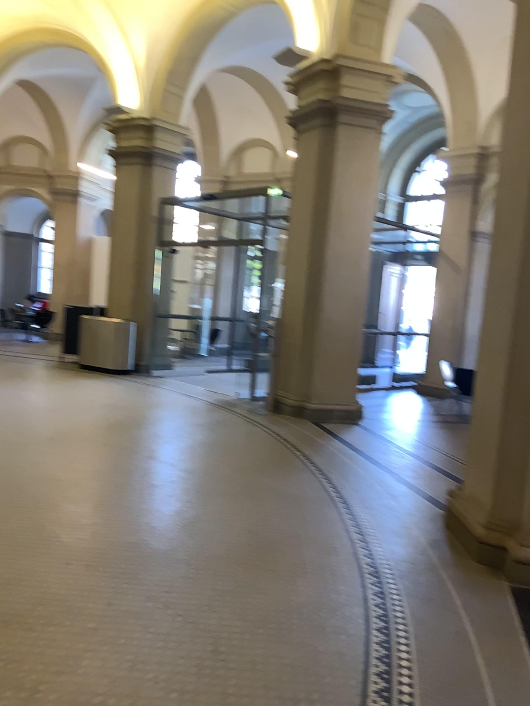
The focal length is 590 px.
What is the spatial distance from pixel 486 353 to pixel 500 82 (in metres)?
1.86

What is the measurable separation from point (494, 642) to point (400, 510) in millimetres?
1660

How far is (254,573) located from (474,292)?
7.83ft

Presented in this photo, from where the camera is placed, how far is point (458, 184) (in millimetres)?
4293

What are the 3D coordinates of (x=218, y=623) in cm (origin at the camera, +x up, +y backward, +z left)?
(-131, -276, 22)

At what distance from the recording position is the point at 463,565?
3.60 m

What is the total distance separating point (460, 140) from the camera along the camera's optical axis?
4211 mm

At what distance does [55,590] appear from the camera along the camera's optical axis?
2930 millimetres

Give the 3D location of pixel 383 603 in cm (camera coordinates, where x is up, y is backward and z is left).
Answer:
(-136, -307, -63)

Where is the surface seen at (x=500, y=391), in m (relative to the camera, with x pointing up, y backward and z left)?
(-0.29, -3.62, -1.45)

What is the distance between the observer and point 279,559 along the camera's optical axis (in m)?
3.47

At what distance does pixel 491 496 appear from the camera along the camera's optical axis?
3758 mm

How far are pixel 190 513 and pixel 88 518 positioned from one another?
687 millimetres

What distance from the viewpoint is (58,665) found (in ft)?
7.78

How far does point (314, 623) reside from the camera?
9.26 ft

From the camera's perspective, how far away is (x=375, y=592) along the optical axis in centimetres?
318

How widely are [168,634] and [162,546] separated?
3.02 feet
